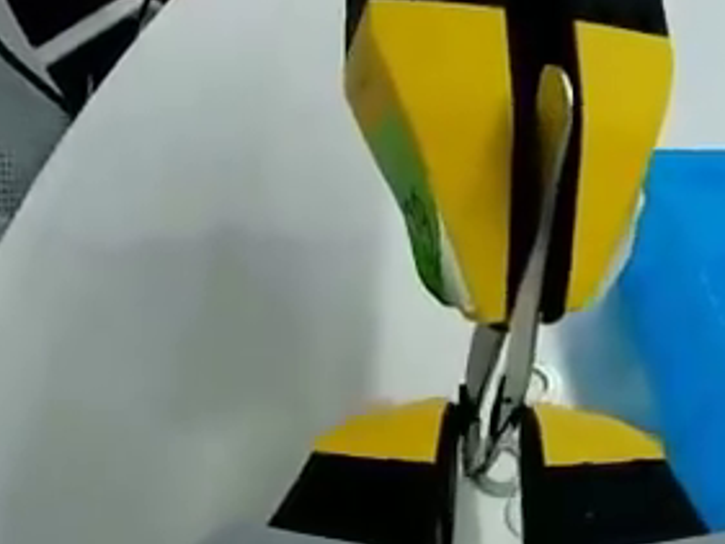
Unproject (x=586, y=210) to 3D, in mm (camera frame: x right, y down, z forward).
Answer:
(33, -9, 76)

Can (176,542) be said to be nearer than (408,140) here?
No

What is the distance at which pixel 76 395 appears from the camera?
163 millimetres

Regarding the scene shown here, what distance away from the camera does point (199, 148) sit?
0.779 ft

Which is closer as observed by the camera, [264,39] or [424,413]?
[424,413]

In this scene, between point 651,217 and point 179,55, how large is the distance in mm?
264

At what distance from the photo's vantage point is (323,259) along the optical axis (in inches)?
7.82

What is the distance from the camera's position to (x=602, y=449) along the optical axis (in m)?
0.087

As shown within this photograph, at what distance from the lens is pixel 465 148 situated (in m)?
0.072

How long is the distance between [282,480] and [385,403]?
0.040m

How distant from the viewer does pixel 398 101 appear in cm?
7.0

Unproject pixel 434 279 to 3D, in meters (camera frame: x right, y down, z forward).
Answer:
(0.011, 0.001, 0.084)

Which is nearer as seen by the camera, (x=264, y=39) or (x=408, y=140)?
(x=408, y=140)

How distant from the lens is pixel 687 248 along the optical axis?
0.435 feet

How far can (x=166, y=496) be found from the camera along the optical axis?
14.5cm

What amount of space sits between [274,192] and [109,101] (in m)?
0.122

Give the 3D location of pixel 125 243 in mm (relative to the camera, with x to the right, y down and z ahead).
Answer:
(-95, -7, 202)

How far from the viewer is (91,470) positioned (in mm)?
147

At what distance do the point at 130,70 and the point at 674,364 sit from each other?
0.299 metres

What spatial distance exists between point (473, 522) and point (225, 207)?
0.146 m

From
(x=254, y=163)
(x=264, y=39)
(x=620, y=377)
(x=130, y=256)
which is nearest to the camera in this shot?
(x=620, y=377)

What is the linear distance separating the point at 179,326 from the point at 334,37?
0.201 metres

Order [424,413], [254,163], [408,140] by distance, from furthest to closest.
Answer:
[254,163] → [424,413] → [408,140]
